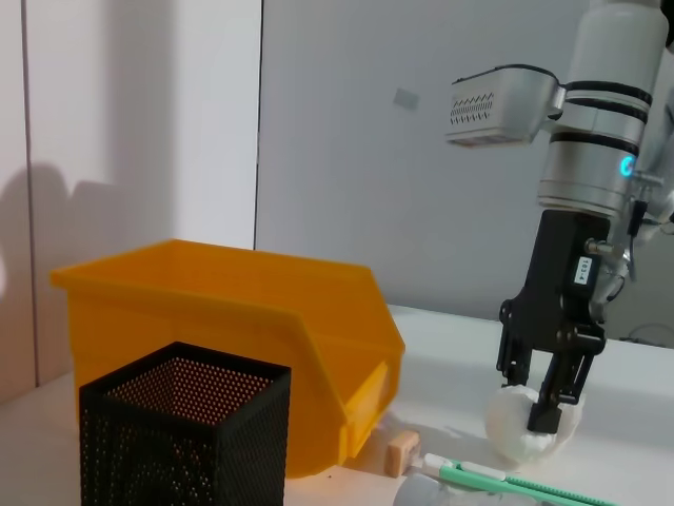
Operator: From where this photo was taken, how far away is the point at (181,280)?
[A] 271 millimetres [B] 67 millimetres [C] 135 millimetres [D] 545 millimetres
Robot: D
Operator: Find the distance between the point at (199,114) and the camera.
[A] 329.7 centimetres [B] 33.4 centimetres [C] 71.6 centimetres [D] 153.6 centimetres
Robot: C
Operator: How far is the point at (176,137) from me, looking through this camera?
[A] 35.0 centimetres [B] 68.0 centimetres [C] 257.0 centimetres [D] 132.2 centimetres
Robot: B
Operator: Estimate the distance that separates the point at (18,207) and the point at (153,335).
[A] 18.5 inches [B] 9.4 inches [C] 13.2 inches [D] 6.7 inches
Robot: D
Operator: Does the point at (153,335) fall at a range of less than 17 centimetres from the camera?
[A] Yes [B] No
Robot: B
